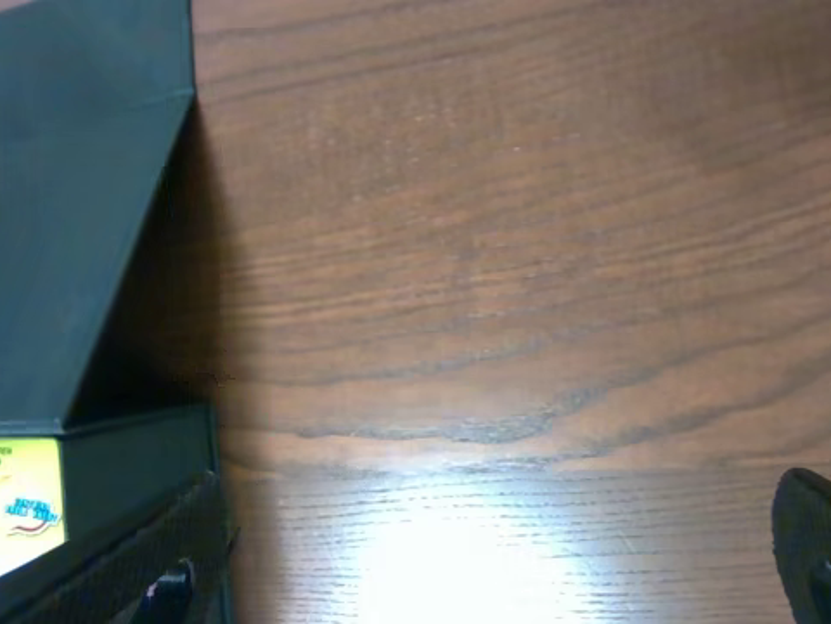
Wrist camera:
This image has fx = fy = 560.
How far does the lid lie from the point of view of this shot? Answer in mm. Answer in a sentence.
The depth is 325 mm.

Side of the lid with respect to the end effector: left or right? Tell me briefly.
left

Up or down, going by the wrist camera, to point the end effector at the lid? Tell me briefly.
Up, in its own frame.

